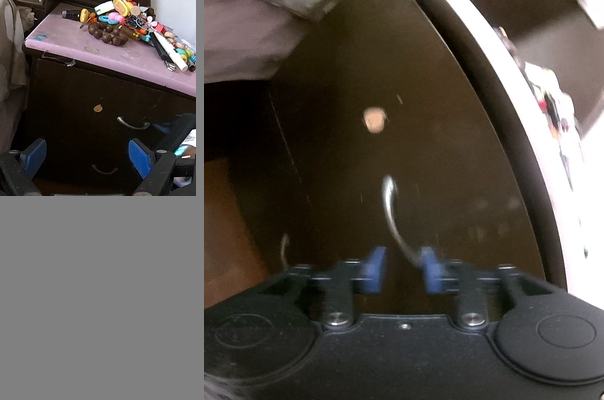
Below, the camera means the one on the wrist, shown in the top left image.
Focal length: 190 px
Q: The pink-topped desk located at (114,55) or point (138,149), farther from camera?
A: the pink-topped desk located at (114,55)
Q: Estimate the depth separation of point (163,10) relative to point (6,136).
A: 266 millimeters
Q: In this picture, how far from the camera is point (76,54)?
A: 287 millimeters
Q: what is distance between the pink-topped desk located at (114,55) and point (76,54)
A: 69 millimeters
Q: Could you estimate how far point (148,56) is from the camera?
A: 369 millimeters
Q: Point (41,93): less than 200 millimeters from camera?
A: no
Q: What is the direct line distance between point (148,56) and point (6,136)?
A: 334 millimeters
Q: Give me the depth of point (60,87).
A: 337 millimeters
